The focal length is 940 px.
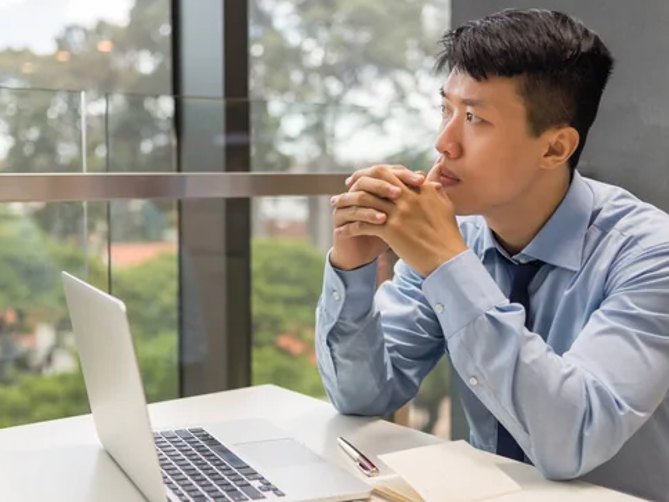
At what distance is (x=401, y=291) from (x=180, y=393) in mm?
1616

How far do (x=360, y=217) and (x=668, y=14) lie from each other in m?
1.29

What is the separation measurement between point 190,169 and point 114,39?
0.47 meters

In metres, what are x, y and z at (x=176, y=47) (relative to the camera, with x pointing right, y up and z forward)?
(-0.51, 0.66, 3.05)

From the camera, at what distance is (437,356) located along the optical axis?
155cm

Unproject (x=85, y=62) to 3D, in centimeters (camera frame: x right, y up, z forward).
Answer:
(-76, 57, 286)

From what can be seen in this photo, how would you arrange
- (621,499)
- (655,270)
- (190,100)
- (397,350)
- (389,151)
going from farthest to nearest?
(389,151)
(190,100)
(397,350)
(655,270)
(621,499)

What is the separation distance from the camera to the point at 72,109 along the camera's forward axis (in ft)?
7.26

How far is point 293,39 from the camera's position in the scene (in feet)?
11.3

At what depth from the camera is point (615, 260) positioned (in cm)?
131

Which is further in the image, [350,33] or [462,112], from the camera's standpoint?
[350,33]

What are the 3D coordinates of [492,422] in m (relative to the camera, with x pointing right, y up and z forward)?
(0.24, -0.26, 1.42)

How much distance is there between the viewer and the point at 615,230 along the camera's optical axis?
134cm

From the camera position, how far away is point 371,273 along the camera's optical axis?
1422 millimetres

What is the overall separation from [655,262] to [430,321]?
397 mm

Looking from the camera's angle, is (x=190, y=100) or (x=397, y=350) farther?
(x=190, y=100)

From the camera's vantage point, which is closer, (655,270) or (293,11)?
(655,270)

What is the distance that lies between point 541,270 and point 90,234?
130 cm

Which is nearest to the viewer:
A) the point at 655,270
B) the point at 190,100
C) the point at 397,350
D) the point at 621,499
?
the point at 621,499

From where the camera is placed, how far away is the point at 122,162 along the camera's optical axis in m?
2.66

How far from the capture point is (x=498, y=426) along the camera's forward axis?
140 cm

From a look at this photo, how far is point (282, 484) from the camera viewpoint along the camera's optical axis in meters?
1.05

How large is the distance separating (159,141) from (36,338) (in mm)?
675
